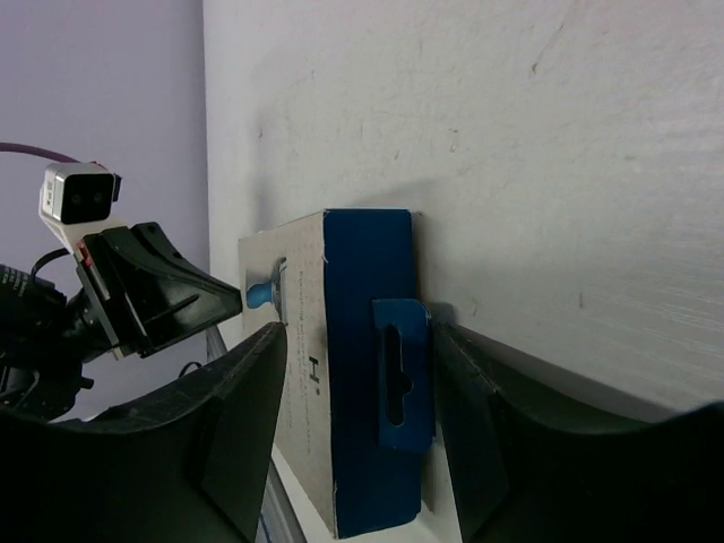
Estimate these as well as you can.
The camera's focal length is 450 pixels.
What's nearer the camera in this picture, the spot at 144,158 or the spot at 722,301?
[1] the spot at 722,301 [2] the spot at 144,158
1

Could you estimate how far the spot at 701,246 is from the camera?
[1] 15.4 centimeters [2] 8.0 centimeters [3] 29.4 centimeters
2

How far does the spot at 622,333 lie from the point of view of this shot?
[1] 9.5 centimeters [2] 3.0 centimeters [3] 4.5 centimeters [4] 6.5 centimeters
1

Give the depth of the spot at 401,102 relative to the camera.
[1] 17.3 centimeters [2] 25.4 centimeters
1

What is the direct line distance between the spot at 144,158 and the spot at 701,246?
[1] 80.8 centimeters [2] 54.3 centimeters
1

